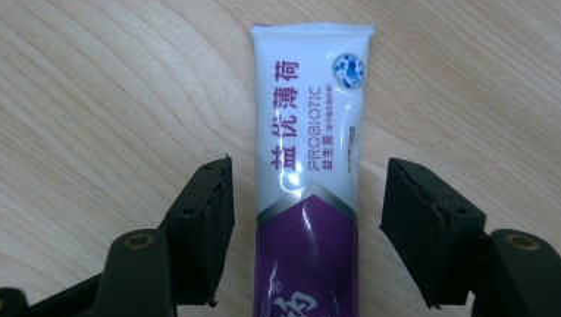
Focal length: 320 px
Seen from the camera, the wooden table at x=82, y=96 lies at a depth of 125 millimetres.
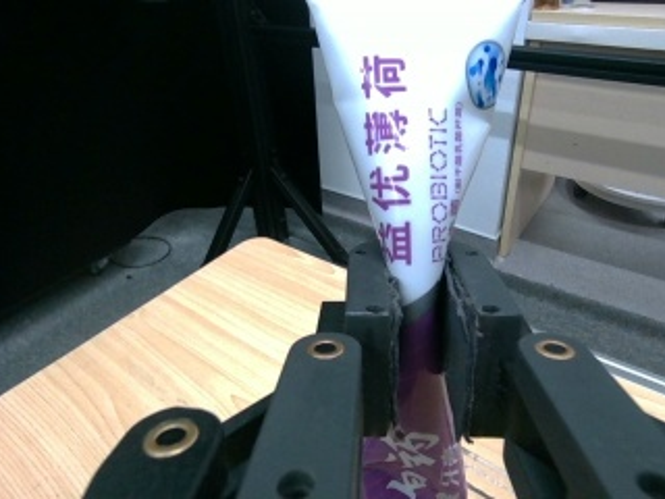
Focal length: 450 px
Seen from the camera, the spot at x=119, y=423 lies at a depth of 359 millimetres.
